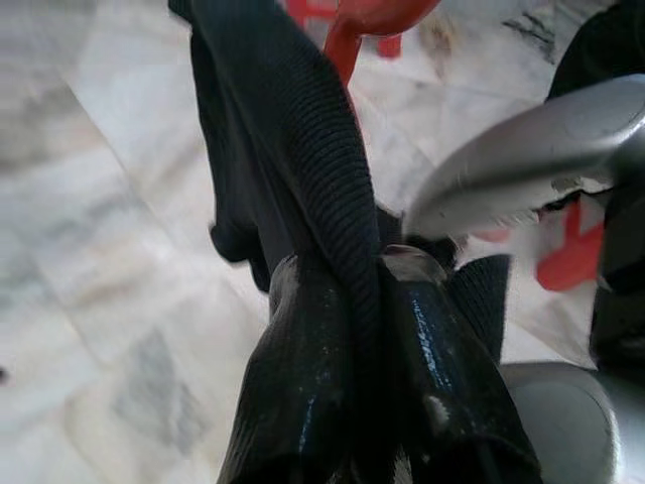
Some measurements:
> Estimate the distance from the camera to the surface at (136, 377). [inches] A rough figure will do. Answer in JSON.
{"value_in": 33}
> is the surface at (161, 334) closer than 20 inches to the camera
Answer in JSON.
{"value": false}
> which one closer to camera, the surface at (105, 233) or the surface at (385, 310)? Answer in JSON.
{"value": "surface at (385, 310)"}
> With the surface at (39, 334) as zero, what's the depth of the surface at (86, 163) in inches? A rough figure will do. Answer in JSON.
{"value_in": 6}
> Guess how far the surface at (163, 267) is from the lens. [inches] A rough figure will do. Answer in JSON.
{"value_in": 36}
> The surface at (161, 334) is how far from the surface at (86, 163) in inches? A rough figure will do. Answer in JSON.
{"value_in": 19}
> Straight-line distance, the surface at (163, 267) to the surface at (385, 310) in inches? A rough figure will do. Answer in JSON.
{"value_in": 37}
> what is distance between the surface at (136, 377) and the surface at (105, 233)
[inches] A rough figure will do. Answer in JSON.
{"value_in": 13}
